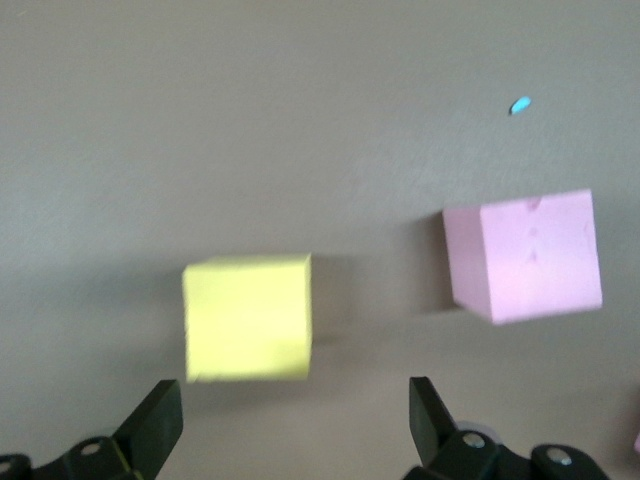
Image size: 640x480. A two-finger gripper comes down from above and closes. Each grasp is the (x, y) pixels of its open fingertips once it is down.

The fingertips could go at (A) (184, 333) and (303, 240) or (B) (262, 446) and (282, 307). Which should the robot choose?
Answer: A

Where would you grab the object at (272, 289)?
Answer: [[183, 299], [327, 315]]

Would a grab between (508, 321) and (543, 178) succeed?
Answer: Yes

